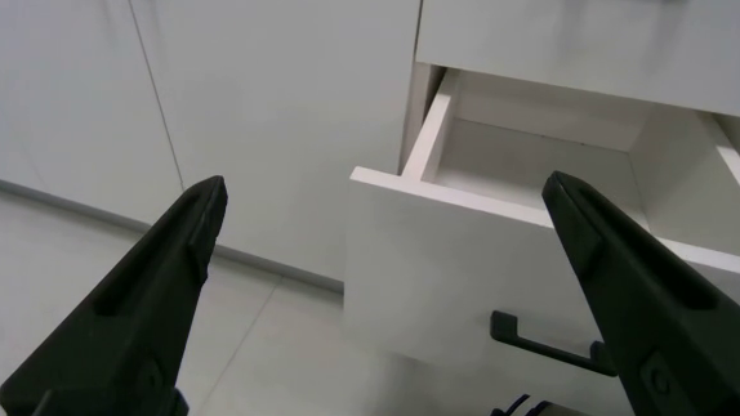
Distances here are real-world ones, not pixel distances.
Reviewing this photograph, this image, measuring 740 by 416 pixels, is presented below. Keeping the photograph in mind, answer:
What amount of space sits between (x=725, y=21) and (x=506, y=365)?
371mm

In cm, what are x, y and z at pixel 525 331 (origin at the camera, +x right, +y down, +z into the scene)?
(13.1, 10.5, 35.8)

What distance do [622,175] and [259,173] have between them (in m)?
0.55

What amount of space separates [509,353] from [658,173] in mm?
377

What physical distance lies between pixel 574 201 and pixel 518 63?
1.280 ft

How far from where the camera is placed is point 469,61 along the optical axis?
0.47 m

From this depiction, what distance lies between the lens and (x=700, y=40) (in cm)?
40.8

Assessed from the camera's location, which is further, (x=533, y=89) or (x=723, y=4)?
(x=533, y=89)

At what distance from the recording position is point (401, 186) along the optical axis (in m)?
0.32

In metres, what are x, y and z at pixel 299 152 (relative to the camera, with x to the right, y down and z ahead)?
(-0.102, -0.080, 0.612)

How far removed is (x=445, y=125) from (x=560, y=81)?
0.14 meters

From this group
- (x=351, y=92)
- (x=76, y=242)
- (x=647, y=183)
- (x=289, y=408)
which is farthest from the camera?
(x=76, y=242)

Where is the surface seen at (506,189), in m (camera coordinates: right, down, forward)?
(0.192, -0.025, 0.606)

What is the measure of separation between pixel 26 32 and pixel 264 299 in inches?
22.63

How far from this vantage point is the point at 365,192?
32.4 cm

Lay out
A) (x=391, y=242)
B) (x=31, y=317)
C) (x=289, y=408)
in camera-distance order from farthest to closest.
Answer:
(x=31, y=317) > (x=289, y=408) > (x=391, y=242)

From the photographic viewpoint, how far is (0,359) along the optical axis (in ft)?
2.33

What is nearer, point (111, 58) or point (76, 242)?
point (111, 58)

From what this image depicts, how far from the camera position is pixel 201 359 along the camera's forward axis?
729 millimetres

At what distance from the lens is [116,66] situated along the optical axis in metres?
0.61

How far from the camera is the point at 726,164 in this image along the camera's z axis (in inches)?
17.47

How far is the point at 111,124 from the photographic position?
0.68 metres

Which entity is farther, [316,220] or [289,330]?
[289,330]
